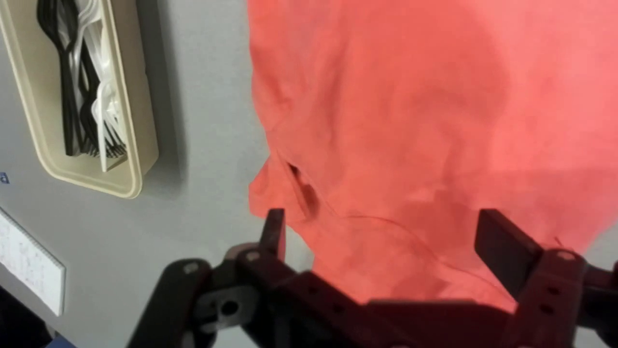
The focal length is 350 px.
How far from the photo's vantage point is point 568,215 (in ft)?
0.666

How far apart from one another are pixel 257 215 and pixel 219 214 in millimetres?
65

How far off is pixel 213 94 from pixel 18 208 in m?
0.482

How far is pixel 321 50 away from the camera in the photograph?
233 mm

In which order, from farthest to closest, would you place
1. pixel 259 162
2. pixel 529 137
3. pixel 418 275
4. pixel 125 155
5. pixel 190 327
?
pixel 125 155 > pixel 259 162 > pixel 418 275 > pixel 529 137 > pixel 190 327

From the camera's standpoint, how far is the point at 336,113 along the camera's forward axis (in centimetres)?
24.2

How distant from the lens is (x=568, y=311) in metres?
0.084

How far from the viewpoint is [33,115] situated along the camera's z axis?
0.371m

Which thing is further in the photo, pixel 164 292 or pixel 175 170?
pixel 175 170

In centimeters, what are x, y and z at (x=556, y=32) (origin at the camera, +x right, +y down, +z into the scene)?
(12.2, -7.1, 17.6)

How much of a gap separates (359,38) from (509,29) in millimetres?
82

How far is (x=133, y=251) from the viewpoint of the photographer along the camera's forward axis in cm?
46.0

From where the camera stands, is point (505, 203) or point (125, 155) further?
point (125, 155)

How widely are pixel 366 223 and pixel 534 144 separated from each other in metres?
0.120

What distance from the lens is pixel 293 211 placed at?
29.5 cm

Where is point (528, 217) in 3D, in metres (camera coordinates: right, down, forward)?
(0.131, 0.026, 0.213)

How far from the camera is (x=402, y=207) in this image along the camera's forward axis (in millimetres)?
250

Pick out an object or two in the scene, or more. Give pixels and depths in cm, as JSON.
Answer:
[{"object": "shirt", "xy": [410, 97], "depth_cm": 22.0}]
